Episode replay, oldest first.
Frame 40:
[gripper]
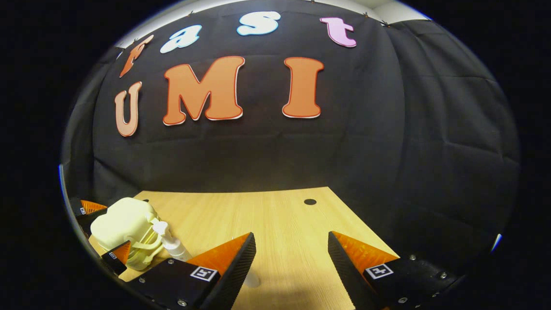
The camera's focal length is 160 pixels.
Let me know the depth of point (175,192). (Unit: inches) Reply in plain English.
Around 27.3 inches.
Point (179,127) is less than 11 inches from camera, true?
no
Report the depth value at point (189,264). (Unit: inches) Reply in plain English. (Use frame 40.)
Roughly 2.6 inches.
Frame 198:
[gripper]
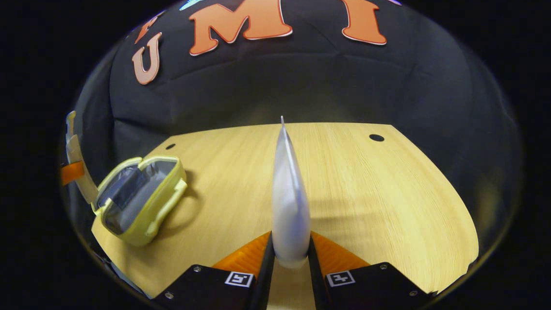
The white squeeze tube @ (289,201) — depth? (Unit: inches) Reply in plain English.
Roughly 3.8 inches.
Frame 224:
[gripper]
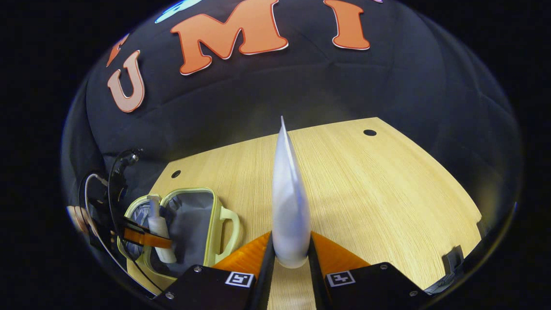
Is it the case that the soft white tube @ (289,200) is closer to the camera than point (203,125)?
yes
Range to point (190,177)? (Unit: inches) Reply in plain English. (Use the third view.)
Estimated at 22.0 inches.
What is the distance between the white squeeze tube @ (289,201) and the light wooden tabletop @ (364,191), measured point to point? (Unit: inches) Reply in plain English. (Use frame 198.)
Roughly 10.2 inches.
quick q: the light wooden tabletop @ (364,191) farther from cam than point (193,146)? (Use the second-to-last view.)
no
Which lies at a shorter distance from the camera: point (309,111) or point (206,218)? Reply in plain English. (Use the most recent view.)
Point (206,218) sits closer.
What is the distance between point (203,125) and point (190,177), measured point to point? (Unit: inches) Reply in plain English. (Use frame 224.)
Somewhere around 9.6 inches.
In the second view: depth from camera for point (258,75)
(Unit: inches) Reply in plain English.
I'd say 18.6 inches.
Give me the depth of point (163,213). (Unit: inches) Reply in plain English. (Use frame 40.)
Depth: 19.7 inches.
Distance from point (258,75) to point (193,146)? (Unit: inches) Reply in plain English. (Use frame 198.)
15.5 inches or so.
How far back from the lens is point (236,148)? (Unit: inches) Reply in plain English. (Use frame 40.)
Close to 25.3 inches.
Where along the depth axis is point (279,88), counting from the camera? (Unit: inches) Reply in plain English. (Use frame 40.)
Around 22.6 inches.
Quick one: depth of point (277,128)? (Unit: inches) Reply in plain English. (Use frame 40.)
Point (277,128) sits about 24.9 inches away.
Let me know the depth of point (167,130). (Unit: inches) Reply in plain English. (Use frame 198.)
Estimated at 26.3 inches.
